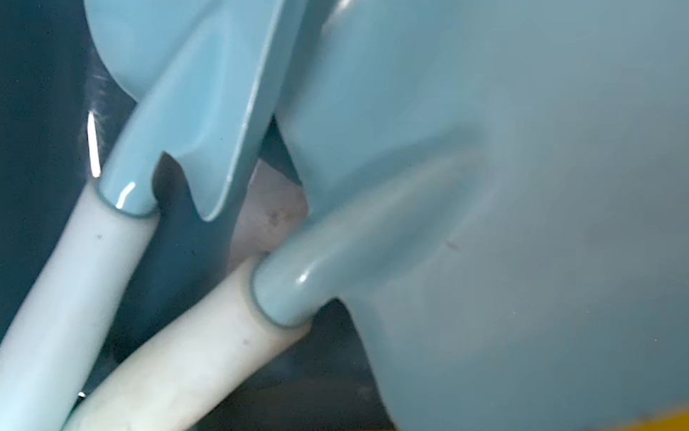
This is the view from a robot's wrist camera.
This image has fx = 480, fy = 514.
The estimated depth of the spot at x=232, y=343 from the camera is 3 in.
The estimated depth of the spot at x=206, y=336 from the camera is 3 in.
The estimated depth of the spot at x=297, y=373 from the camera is 4 in.
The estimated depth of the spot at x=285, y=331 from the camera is 3 in.
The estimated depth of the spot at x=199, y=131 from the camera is 4 in.
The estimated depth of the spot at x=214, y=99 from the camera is 3 in.
